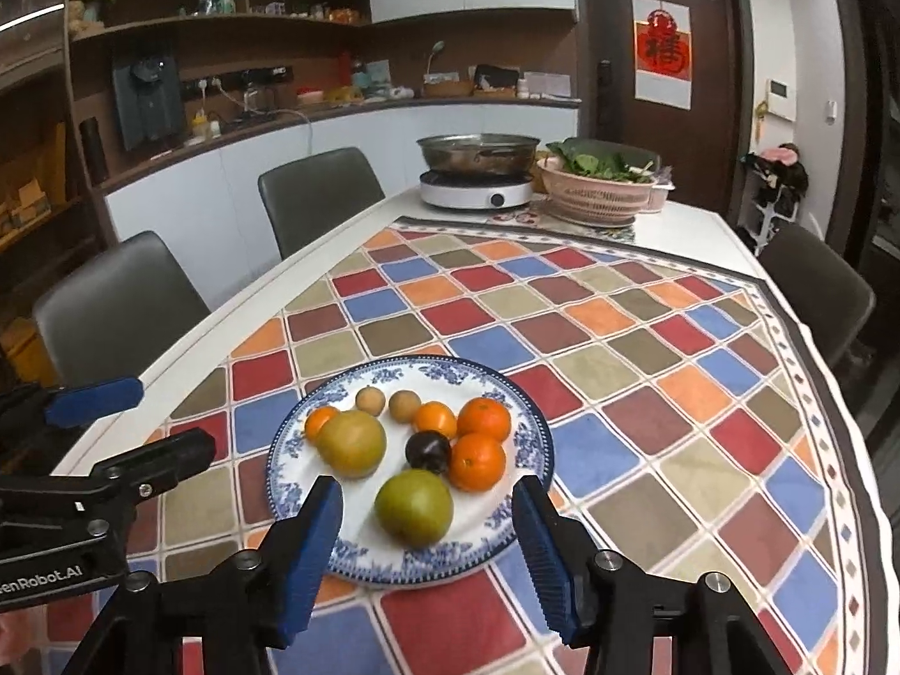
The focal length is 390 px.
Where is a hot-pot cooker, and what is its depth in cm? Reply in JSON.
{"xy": [476, 179], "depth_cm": 72.2}
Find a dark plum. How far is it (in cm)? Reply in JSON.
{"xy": [428, 450], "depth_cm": 25.0}
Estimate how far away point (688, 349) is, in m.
0.38
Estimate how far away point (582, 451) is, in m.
0.29
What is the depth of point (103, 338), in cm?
62.2
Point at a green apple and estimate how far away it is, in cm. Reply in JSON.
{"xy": [413, 508], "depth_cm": 22.0}
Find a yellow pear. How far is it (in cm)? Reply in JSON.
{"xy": [352, 442], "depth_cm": 26.4}
